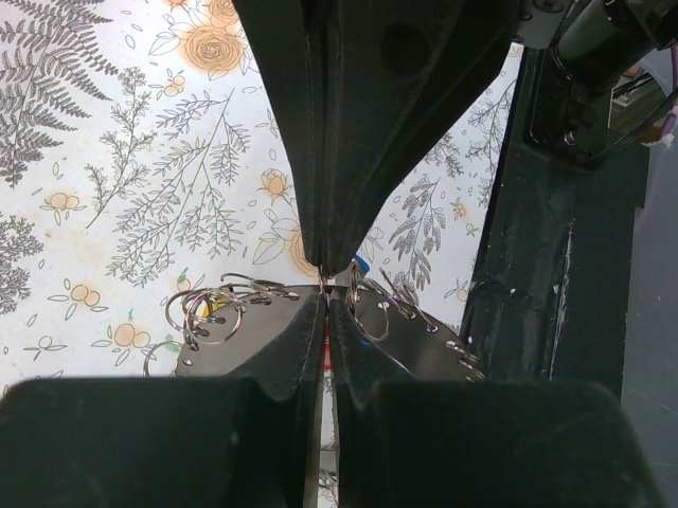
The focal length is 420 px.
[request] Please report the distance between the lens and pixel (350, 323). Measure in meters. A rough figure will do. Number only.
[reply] 0.11
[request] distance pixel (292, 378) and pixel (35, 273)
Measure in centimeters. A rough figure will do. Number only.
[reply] 23
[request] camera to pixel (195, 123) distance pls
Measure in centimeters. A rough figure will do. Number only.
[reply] 29
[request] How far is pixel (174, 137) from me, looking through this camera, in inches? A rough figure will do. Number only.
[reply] 11
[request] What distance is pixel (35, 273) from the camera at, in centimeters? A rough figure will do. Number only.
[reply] 24
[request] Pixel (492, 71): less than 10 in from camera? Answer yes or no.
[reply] yes
